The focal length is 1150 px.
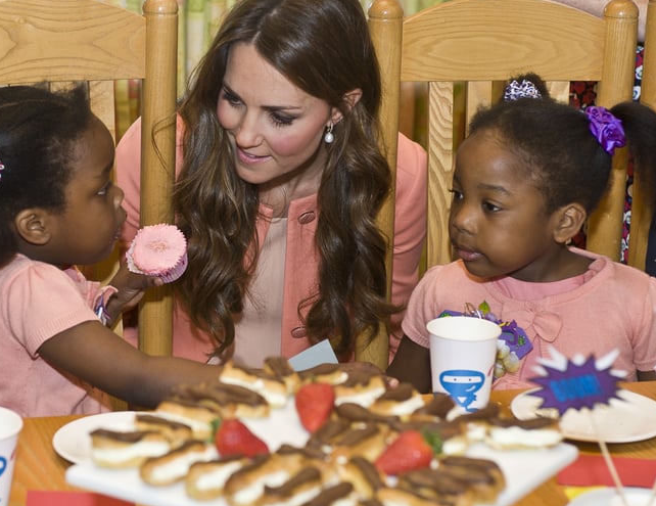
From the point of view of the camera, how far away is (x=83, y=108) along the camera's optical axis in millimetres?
1680

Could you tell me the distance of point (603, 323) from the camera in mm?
1816

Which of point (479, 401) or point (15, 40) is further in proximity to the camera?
point (15, 40)

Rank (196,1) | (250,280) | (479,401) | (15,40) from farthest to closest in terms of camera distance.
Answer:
1. (196,1)
2. (250,280)
3. (15,40)
4. (479,401)

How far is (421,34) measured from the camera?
200 centimetres

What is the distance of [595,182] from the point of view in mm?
1925

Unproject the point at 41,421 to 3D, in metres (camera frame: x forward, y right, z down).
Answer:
(1.37, -0.34, 0.20)

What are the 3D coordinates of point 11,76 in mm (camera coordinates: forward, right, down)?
(1827, -504, -282)

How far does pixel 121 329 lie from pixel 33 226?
49 centimetres

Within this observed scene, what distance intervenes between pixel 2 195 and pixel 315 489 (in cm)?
85

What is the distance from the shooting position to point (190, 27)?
113 inches

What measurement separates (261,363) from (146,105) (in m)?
0.53

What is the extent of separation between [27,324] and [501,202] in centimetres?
77

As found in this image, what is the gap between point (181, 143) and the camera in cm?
205

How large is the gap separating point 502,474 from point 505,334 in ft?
2.98

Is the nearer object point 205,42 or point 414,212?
point 414,212

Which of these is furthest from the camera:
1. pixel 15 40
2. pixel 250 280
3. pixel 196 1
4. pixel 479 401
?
pixel 196 1

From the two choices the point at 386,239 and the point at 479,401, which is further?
the point at 386,239

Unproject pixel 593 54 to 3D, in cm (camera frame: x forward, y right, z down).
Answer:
(207, 47, -35)

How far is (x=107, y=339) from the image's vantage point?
1.49 meters

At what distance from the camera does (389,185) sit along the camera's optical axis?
207 cm

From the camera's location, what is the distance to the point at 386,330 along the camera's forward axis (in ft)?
6.96

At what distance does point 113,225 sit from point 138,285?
216mm
